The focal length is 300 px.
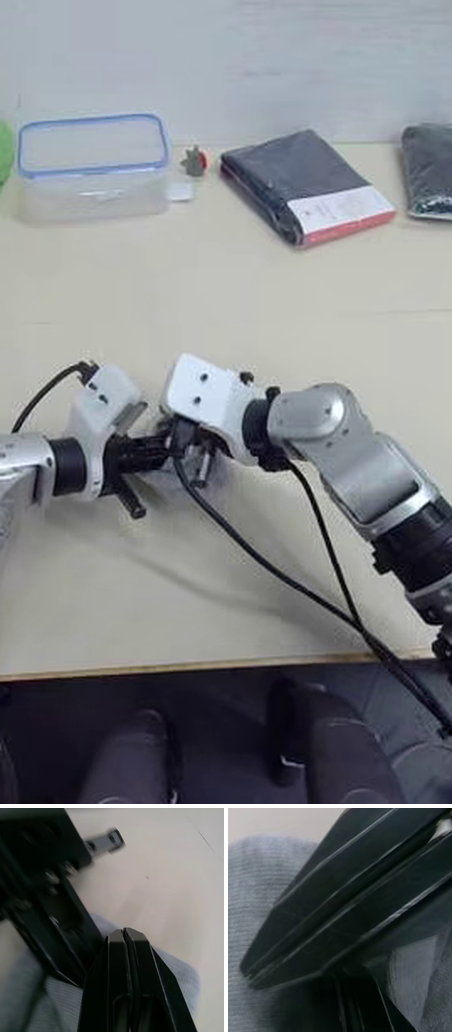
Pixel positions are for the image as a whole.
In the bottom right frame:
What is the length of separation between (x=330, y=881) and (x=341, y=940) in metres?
0.013

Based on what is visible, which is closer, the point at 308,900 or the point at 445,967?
the point at 308,900

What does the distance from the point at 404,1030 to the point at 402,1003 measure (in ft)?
0.064

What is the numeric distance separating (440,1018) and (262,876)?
69 millimetres

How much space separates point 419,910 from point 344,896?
16 mm

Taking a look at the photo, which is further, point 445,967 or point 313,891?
point 445,967

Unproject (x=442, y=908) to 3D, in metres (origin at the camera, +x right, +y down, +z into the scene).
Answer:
(0.021, -0.002, 0.066)

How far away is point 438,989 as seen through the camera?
9.7cm

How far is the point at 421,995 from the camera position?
0.090 meters

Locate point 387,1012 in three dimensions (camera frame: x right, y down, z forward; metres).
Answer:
(0.010, 0.020, 0.066)

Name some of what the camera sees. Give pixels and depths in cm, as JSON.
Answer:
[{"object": "light grey socks", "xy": [229, 990], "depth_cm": 7.4}]

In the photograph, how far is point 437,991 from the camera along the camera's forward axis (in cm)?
9.7

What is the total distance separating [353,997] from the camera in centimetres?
6.6

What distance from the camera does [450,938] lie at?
4.14 inches

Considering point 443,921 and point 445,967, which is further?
point 445,967

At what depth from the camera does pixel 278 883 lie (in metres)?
0.082

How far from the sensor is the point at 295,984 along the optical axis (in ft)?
0.246

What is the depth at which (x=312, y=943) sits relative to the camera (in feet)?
0.216
